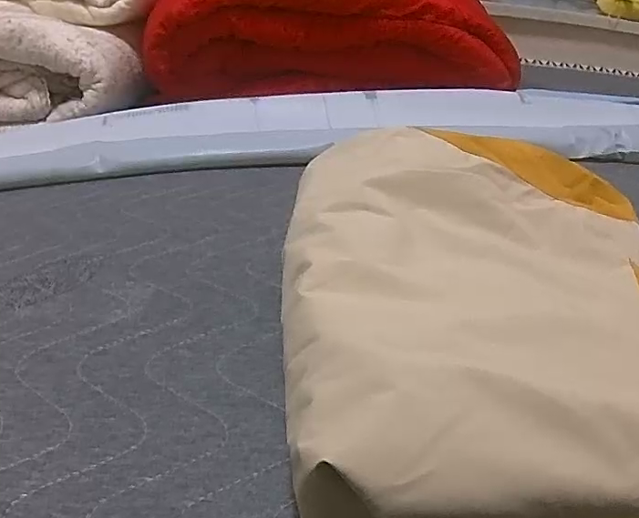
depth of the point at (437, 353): 31 centimetres
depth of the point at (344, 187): 49 centimetres
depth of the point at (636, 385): 31 centimetres
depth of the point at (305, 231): 46 centimetres
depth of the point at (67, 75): 98 centimetres
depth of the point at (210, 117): 92 centimetres
